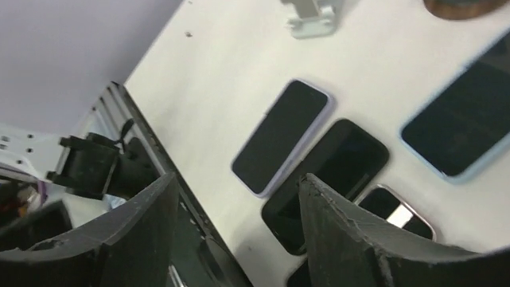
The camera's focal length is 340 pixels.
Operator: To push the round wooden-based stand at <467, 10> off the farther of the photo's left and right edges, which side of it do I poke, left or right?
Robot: Right.
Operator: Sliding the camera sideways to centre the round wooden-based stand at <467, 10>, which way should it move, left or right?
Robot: Right.
